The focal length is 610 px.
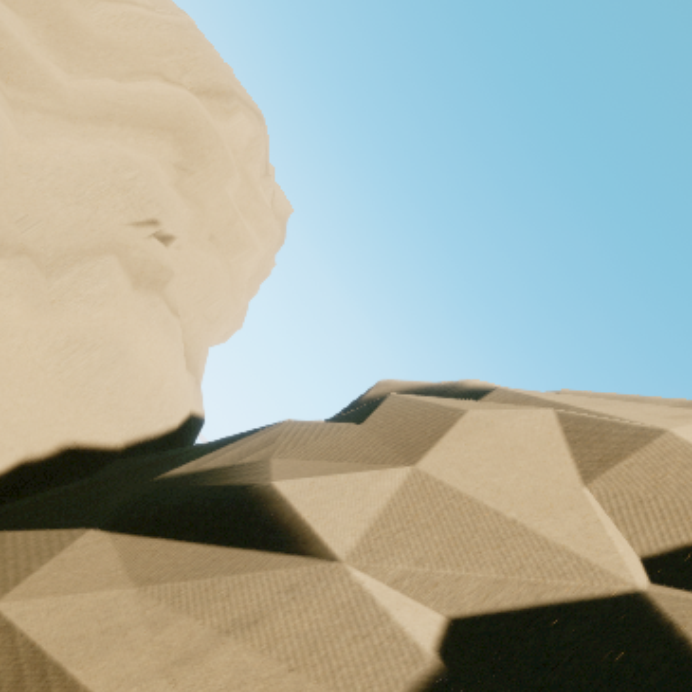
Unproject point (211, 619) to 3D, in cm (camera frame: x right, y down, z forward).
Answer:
(-65, 132, 277)

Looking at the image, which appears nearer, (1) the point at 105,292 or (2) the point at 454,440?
(2) the point at 454,440

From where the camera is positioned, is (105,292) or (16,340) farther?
(105,292)

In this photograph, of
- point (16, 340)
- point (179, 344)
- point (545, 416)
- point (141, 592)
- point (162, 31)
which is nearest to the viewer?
point (141, 592)

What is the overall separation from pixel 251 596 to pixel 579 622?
1.52m

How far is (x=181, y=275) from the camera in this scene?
25.4 ft

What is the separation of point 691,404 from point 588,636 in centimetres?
399

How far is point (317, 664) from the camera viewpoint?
251cm

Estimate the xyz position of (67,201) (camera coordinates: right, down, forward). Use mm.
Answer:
(-2904, -1463, 6426)

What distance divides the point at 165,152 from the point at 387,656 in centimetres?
658

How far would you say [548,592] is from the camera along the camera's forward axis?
269 cm

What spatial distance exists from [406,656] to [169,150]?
262 inches

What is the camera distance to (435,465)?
3.41m

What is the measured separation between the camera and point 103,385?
21.0ft

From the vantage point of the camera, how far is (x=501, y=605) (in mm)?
2700

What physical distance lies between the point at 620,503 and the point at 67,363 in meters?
5.32

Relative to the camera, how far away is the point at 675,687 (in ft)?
6.91

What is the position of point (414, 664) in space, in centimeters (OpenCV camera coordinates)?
(29, 135, 245)

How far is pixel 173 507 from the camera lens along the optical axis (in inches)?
140

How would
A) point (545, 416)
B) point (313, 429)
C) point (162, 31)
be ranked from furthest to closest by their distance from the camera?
point (162, 31) → point (313, 429) → point (545, 416)

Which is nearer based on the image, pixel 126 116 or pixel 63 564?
pixel 63 564

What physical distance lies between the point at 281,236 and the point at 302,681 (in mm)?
8791

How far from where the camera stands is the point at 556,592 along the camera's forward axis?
2.68 metres
